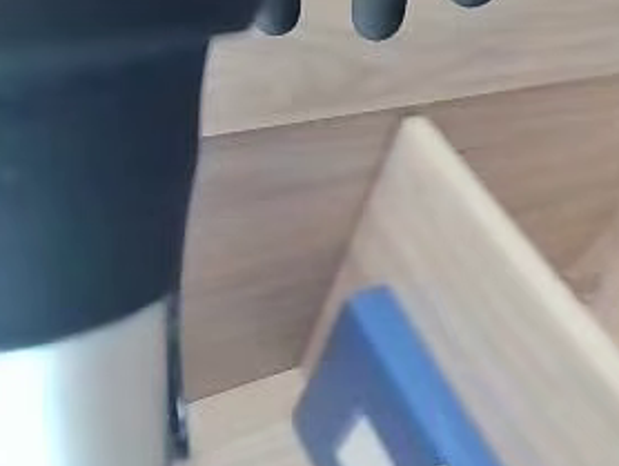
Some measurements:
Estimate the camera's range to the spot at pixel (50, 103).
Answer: 5.5cm
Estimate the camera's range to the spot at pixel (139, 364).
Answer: 7.7cm
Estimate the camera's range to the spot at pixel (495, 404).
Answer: 42.3cm
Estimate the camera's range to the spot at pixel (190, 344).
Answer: 55.6cm
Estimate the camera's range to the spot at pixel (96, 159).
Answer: 5.9cm
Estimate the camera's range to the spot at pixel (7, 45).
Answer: 5.0cm
